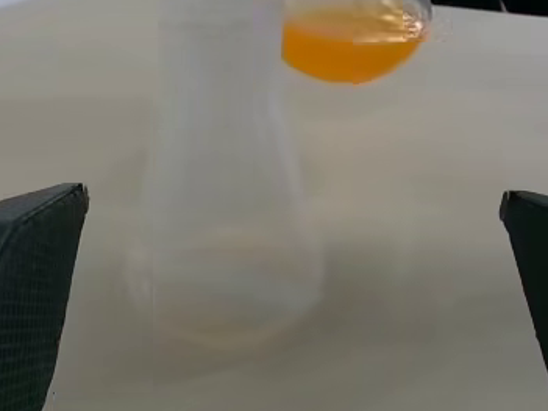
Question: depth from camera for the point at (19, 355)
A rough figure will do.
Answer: 0.07 m

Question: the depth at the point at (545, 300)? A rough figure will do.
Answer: 0.09 m

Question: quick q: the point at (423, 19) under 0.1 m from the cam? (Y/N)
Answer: N

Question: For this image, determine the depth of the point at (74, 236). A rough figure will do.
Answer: 0.10 m

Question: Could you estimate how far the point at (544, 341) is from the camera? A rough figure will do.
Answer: 0.09 m

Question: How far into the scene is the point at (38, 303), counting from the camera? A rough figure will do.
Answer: 0.08 m

